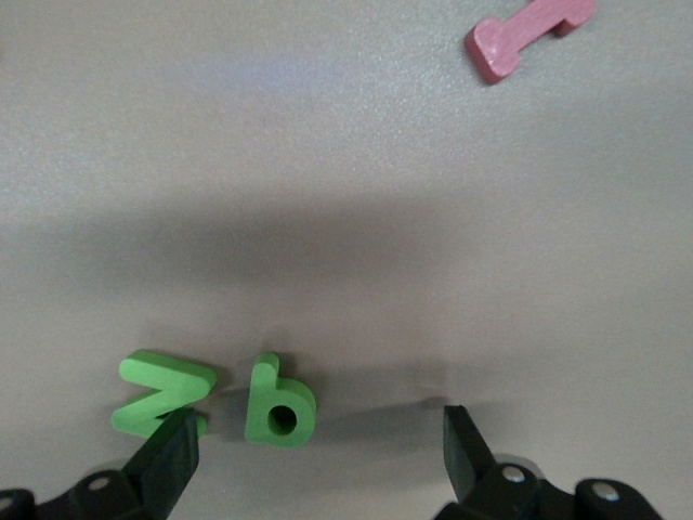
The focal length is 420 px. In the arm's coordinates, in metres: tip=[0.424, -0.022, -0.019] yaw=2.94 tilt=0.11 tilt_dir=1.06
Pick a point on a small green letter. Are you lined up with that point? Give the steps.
Small green letter: at (279, 419)
Where the gripper would land: (321, 414)
Offset right in the image ≈ -0.014 m
Offset up in the image ≈ 0.003 m
Image right, in the arm's axes = (cos(yaw), sin(yaw)) = (cos(2.94), sin(2.94)) = (-0.980, 0.200)
Image up, in the arm's axes = (-sin(yaw), cos(yaw)) = (-0.200, -0.980)
Move = offset right · image right + offset up · image up = -0.014 · (-0.980, 0.200) + 0.003 · (-0.200, -0.980) = (0.013, -0.006) m
Target = tip + move = (0.424, -0.022) + (0.013, -0.006) = (0.437, -0.028) m
Distance to move = √(0.013² + (-0.006)²) = 0.014 m
Lined up (within 0.02 m)? 0.014 < 0.02, so yes
